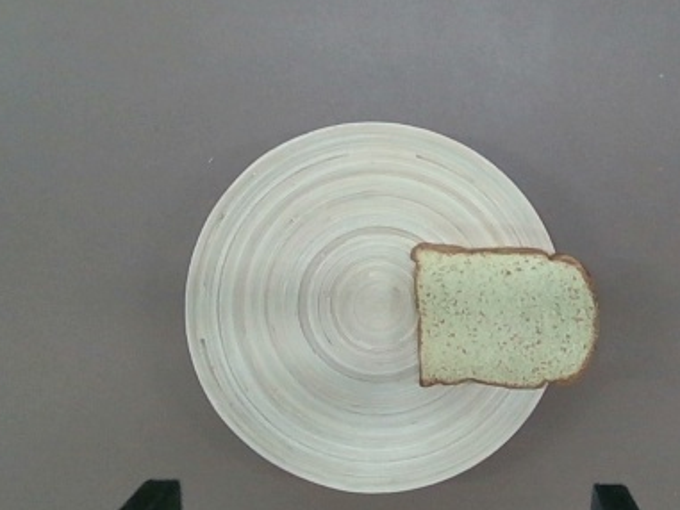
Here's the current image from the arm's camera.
the spot at pixel (473, 405) camera range:
56.0 cm
camera depth of the spot at pixel (34, 180):
60.3 cm
the spot at pixel (109, 268) camera range:
60.8 cm
the spot at pixel (49, 287) depth estimate:
61.7 cm
the spot at pixel (116, 214) distance from viewpoint:
60.0 cm
lens-to-spot at pixel (182, 123) distance:
58.0 cm
